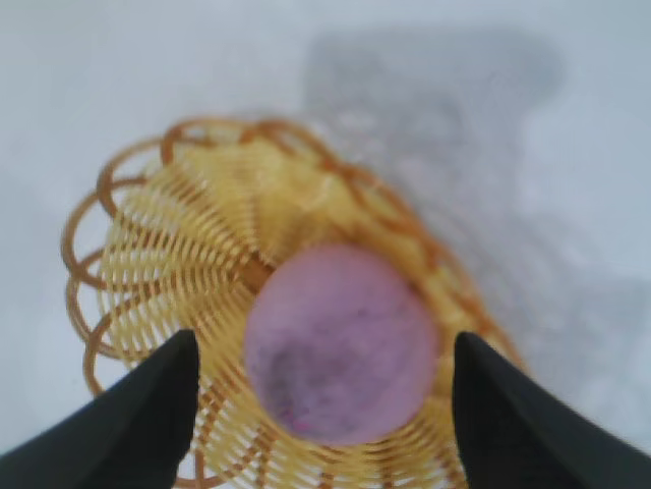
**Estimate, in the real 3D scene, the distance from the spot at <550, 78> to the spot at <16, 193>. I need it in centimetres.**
Roughly 21.3 cm

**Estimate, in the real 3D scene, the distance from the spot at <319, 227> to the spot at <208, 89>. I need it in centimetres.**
Roughly 6.9 cm

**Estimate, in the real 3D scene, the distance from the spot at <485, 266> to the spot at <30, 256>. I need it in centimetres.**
Roughly 19.0 cm

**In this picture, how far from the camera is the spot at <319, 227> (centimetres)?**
Roughly 18.3 cm

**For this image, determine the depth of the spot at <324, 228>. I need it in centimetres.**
Roughly 18.2 cm

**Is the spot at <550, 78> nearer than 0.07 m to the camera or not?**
No

